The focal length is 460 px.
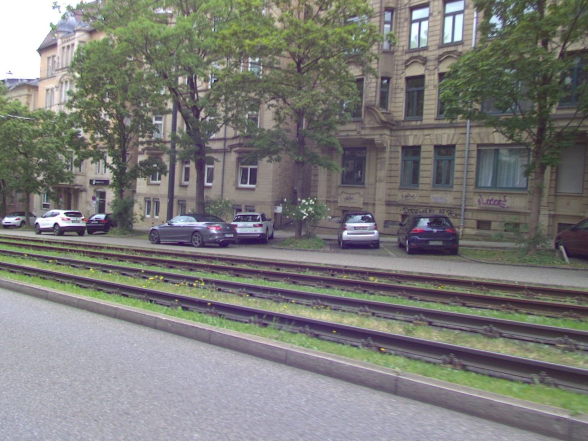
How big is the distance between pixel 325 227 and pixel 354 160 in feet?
12.9

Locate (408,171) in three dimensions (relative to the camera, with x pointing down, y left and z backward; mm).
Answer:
(-2476, -5791, -24248)

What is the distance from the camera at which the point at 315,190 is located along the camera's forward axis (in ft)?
87.1

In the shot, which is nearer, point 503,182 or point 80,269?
point 80,269

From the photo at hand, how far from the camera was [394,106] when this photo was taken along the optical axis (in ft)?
78.1

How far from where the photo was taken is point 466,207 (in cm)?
2195

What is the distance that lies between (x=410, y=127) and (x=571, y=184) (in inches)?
278

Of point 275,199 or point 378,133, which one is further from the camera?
point 275,199

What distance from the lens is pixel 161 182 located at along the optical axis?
112 ft

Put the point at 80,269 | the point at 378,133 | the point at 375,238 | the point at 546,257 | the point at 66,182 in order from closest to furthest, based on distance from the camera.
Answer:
the point at 80,269, the point at 546,257, the point at 375,238, the point at 378,133, the point at 66,182

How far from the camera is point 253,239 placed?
21.3m

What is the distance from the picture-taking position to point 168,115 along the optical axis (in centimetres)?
2888

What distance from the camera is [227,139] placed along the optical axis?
30.2m

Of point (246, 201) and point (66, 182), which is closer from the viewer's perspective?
point (246, 201)

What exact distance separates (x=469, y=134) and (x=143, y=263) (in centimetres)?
1640

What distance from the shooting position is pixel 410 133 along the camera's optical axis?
2341 cm

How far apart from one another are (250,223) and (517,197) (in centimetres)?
1164

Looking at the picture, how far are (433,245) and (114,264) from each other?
1087 centimetres

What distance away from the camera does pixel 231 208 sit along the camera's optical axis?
1009 inches

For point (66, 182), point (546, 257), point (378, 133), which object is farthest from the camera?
point (66, 182)

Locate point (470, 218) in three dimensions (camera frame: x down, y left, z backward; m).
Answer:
(-0.11, -7.94, -21.98)

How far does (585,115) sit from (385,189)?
9.56 meters

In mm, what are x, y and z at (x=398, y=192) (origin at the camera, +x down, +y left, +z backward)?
(-1396, -5203, -23822)
